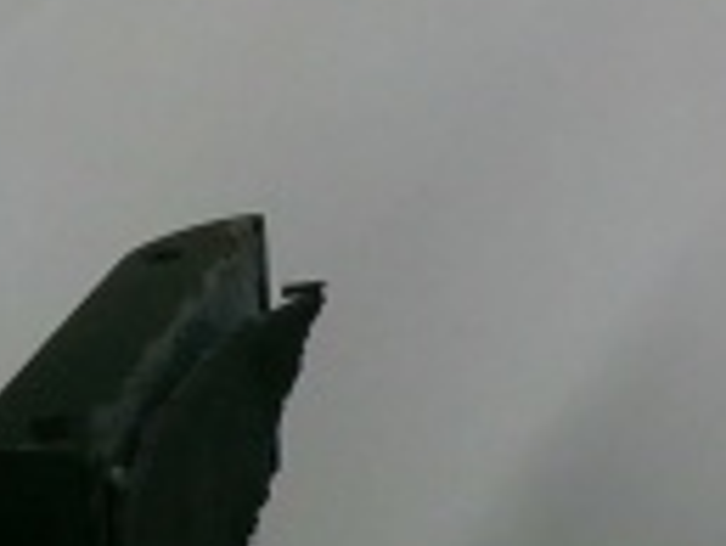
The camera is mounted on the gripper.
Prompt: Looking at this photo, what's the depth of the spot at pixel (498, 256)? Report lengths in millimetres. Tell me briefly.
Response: The camera is 203 millimeters from the spot at pixel (498, 256).

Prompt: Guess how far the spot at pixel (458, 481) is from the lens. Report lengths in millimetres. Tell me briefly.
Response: 184 millimeters or so.

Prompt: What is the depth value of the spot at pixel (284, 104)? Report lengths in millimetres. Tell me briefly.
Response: Roughly 219 millimeters.

